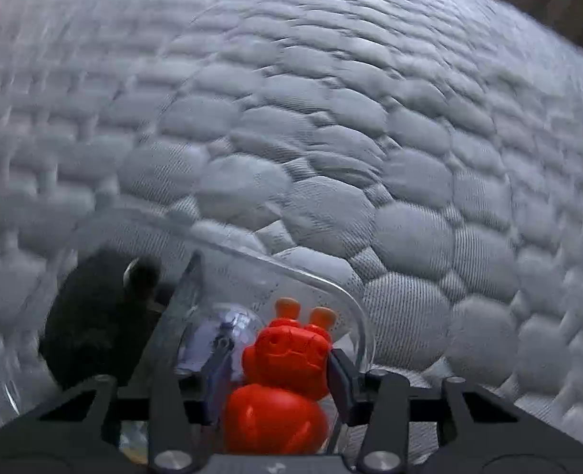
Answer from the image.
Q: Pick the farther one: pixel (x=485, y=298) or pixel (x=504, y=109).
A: Pixel (x=504, y=109).
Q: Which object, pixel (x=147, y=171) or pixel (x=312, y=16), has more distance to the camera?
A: Pixel (x=312, y=16).
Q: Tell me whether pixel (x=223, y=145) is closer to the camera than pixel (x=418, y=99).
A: Yes.
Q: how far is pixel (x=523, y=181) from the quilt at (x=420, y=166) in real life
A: 13.9cm.
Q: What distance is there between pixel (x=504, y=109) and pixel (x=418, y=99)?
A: 15.1cm.
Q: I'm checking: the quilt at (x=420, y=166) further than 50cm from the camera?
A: No.
